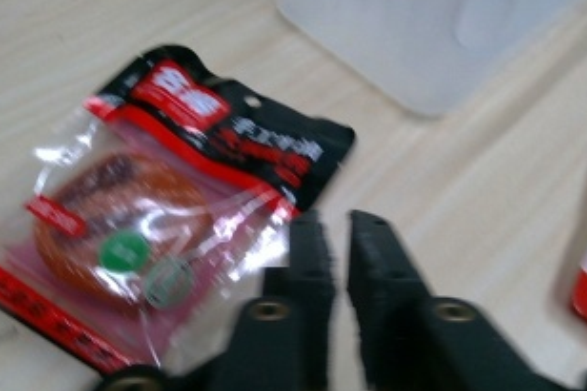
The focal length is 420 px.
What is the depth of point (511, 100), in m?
0.236
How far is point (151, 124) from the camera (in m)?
0.186
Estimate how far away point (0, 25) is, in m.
0.227
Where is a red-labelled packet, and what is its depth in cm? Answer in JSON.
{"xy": [187, 164], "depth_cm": 18.2}
